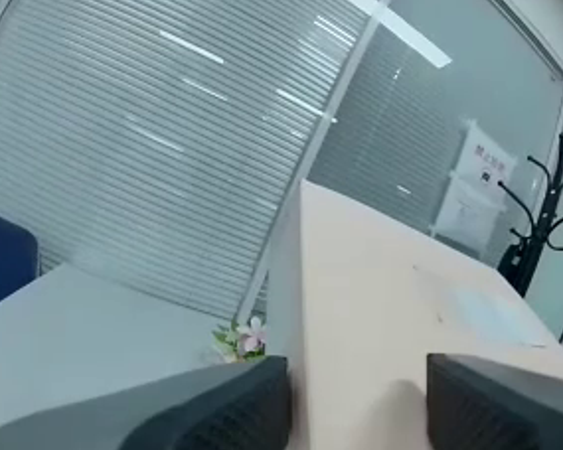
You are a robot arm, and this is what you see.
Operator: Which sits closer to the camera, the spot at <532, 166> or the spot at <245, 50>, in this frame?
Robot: Should be the spot at <245, 50>.
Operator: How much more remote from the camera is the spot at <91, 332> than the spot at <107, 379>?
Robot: My estimate is 103 millimetres.
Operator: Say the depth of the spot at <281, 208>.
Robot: About 888 millimetres from the camera.
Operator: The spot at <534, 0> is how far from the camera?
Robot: I'd say 924 millimetres.
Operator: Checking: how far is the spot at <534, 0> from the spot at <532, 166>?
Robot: I get 923 millimetres.
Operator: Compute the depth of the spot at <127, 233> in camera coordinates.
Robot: I'd say 828 millimetres.
